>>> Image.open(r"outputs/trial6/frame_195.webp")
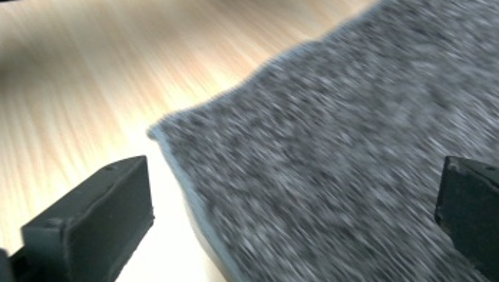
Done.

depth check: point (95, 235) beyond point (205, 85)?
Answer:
no
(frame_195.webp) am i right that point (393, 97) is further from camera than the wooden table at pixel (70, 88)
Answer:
no
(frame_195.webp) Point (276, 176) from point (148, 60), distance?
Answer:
The vector from point (276, 176) to point (148, 60) has a length of 11.0 centimetres.
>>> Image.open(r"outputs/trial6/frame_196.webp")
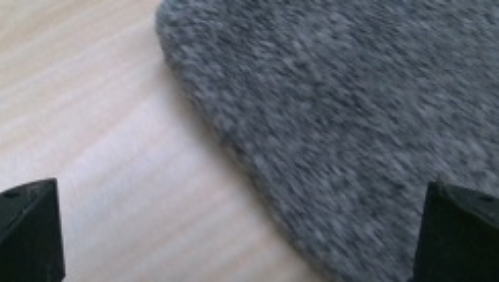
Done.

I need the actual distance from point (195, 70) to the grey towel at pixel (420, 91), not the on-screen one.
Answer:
Straight-line distance, point (195, 70) to the grey towel at pixel (420, 91): 7.3 centimetres.
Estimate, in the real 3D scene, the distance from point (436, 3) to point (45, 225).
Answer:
Point (45, 225) lies at a distance from point (436, 3) of about 15.0 centimetres.
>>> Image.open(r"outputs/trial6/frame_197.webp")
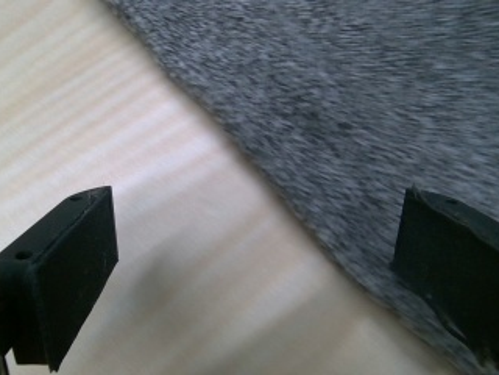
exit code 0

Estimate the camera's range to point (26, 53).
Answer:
Measured from the camera, point (26, 53) is 13.8 centimetres away.
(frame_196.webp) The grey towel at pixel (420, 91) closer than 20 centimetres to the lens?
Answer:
yes
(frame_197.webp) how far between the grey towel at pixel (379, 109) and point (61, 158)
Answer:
The grey towel at pixel (379, 109) and point (61, 158) are 11.6 centimetres apart.
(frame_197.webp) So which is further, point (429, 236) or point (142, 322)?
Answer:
Depth comparison of point (429, 236) and point (142, 322): the farther is point (142, 322).
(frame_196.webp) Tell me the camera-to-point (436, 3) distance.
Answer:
The camera sees point (436, 3) at a depth of 16.8 centimetres.
